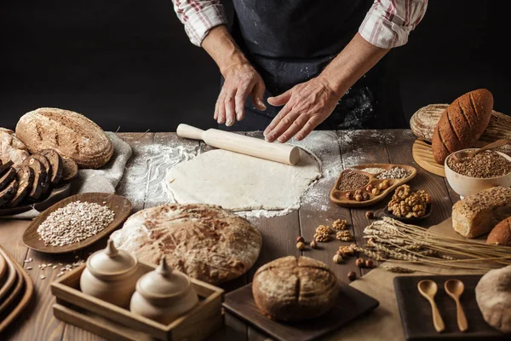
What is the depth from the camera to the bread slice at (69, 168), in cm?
300.0
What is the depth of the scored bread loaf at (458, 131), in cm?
303.5
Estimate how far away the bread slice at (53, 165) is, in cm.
294.1
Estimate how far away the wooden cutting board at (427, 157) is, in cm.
315.0
